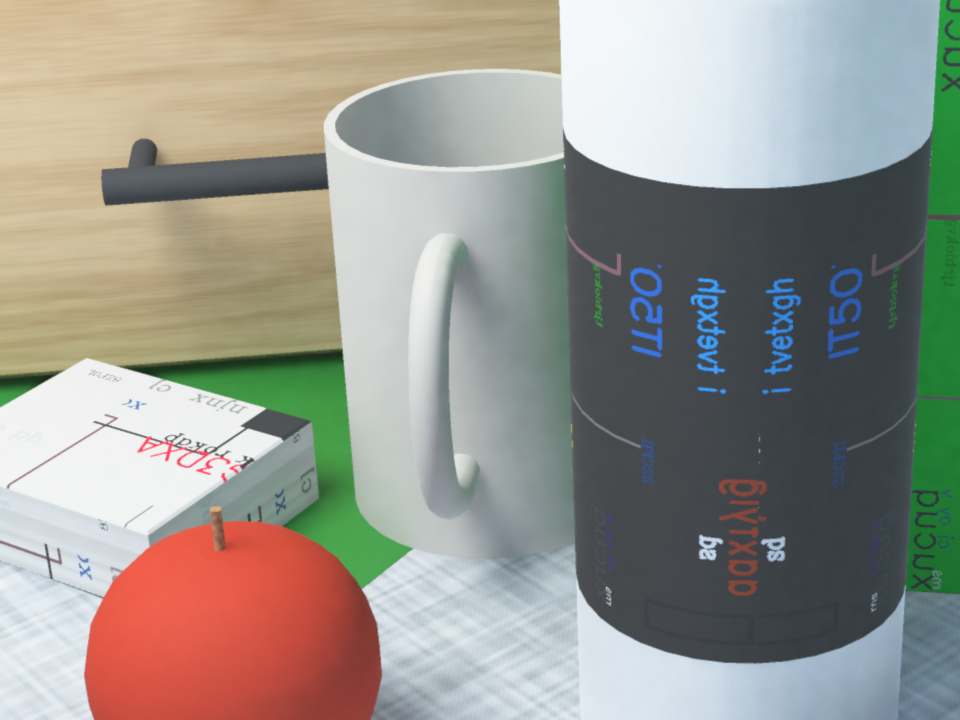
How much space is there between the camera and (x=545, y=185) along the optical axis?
49.8 centimetres

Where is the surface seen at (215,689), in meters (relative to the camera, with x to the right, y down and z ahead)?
(-0.056, 0.070, 0.417)

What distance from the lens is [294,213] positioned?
0.628 m

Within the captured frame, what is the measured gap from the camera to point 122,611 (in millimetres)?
430

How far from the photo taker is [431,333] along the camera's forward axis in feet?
1.570

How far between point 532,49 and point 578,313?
0.693ft

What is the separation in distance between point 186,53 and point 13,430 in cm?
12.7

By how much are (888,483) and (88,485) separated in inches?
8.86

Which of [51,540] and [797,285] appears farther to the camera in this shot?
[51,540]

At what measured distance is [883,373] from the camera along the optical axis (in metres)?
0.406

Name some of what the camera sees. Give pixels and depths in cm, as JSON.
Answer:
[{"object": "box", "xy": [137, 469], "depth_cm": 54.2}]

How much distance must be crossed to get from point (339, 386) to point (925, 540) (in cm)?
21.1

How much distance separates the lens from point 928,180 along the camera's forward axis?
0.405m

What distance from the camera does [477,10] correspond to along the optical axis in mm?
603

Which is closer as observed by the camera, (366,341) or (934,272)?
(934,272)

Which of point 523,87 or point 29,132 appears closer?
point 523,87

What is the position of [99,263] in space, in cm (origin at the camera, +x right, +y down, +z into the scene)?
(-12.2, -3.1, 63.0)

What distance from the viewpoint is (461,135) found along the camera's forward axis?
57.0 centimetres
